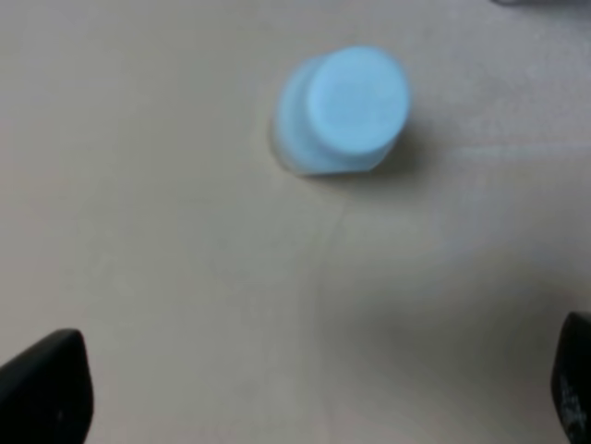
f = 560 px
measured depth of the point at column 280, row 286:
36.0 cm.
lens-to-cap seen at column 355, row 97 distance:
19.2 cm.
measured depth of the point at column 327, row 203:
36.1 cm.
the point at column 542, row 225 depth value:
36.8 cm.
